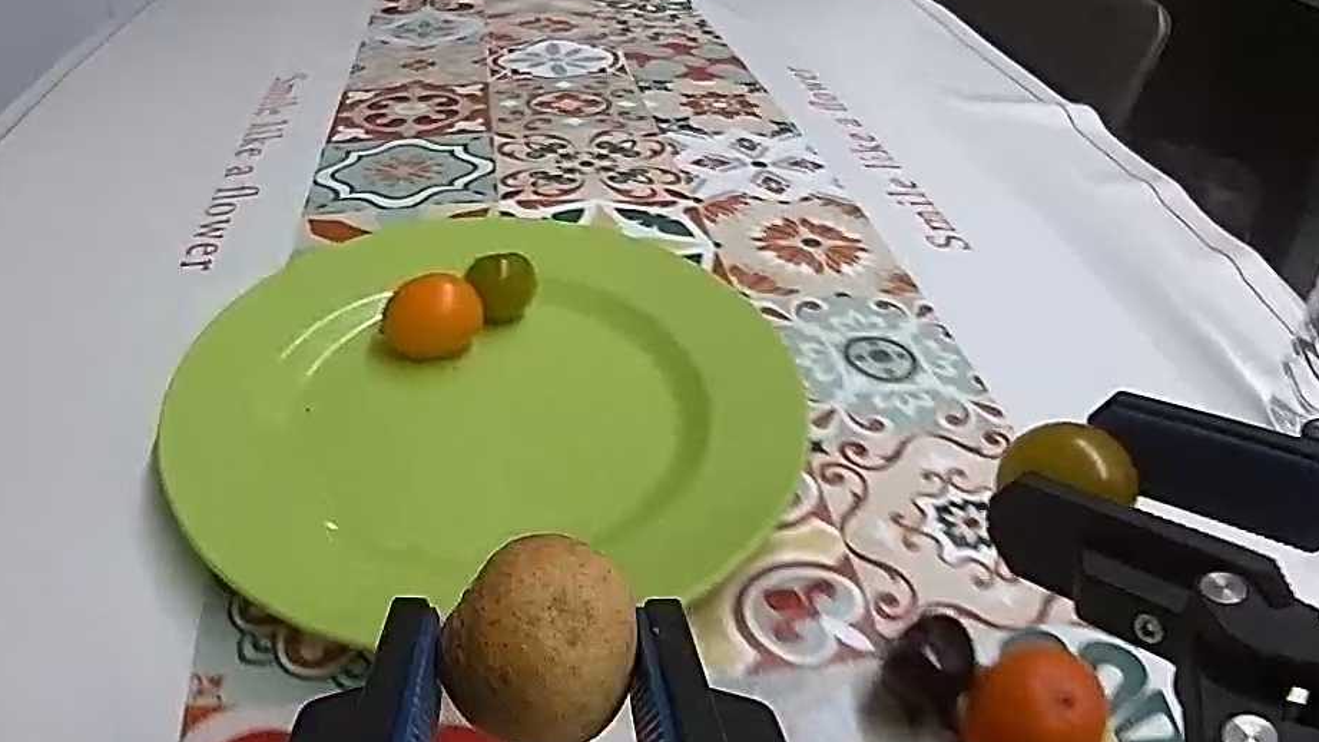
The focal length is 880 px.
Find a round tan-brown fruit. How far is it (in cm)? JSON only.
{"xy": [539, 661], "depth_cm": 10.1}
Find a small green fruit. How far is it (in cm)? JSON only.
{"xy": [506, 288], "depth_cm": 33.3}
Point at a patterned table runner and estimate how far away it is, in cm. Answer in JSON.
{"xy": [617, 102], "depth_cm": 54.2}
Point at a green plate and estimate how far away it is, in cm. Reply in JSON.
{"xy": [403, 474], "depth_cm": 28.2}
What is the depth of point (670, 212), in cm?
42.9
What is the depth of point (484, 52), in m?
0.620
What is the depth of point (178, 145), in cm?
50.7
